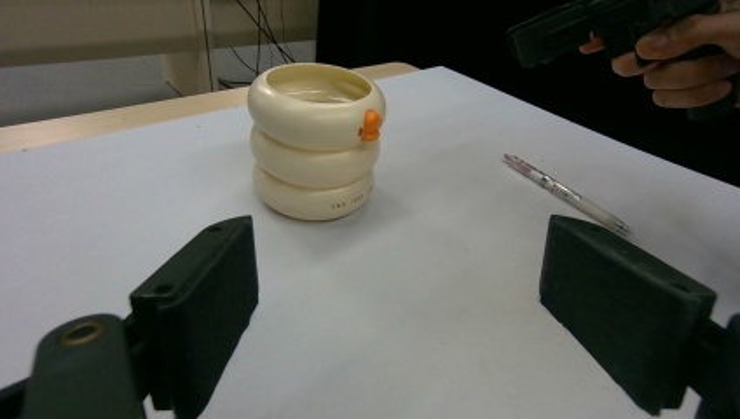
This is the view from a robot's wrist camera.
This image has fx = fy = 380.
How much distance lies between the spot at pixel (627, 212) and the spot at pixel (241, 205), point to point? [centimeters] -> Around 37.5 cm.
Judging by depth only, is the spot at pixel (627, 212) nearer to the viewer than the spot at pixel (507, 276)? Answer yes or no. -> no
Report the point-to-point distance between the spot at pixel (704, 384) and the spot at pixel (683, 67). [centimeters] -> I'd say 27.1 cm.
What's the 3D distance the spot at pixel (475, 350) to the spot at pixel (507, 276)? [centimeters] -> Somewhere around 7.6 cm.
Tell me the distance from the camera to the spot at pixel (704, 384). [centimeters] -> It's about 6.3 cm away.
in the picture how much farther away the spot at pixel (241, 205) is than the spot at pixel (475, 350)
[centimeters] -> 7.7 cm.
